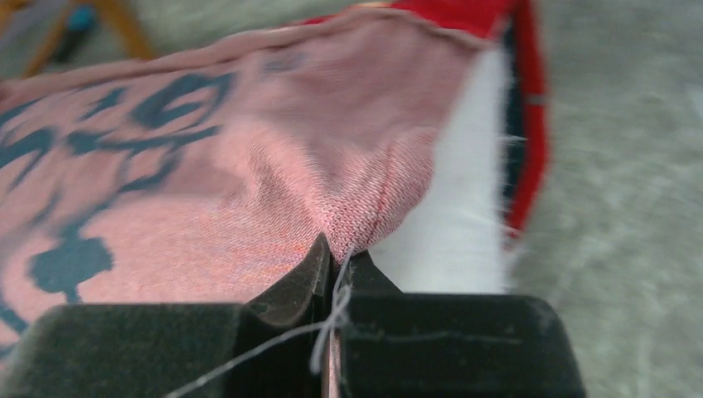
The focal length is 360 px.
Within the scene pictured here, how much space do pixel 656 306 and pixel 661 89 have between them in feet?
0.608

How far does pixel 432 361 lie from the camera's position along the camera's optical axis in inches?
1.21

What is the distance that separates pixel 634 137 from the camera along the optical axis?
309mm

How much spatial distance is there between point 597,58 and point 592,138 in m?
0.071

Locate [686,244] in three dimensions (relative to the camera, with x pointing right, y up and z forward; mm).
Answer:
(275, -39, 299)

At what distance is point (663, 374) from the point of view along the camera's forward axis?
307 mm

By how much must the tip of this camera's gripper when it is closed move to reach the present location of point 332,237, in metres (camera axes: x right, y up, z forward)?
(-0.004, 0.004, -0.016)

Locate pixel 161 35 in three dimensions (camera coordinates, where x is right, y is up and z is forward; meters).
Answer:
(-0.275, 0.226, 0.497)

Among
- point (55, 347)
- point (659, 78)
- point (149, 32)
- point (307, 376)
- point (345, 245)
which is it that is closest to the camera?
point (55, 347)

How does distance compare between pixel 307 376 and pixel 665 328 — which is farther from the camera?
pixel 665 328

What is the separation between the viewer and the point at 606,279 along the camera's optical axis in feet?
1.049

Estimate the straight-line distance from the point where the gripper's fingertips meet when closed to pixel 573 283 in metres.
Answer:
0.279

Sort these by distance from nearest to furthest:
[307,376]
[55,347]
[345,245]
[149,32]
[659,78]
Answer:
[55,347]
[307,376]
[345,245]
[659,78]
[149,32]

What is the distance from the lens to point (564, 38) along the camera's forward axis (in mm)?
325

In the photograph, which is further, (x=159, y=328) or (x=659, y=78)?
(x=659, y=78)

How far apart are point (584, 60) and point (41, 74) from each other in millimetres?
737

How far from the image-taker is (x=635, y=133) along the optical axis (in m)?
0.309

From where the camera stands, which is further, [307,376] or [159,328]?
[307,376]

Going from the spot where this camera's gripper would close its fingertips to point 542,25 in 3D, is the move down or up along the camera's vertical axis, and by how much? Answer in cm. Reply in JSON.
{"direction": "up", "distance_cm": 17.9}

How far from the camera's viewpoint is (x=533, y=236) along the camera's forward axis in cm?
34.0

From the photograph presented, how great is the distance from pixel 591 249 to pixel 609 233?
0.021m

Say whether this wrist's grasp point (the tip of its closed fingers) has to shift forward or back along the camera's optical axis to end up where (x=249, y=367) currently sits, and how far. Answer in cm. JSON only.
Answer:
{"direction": "back", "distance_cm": 11.3}

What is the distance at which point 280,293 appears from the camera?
0.085m

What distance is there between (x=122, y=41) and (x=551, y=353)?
23.86 inches

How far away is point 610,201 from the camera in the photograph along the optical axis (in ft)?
1.040

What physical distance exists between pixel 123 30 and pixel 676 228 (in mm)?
673

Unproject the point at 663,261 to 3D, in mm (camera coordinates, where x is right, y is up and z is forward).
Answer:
(262, -55, 305)
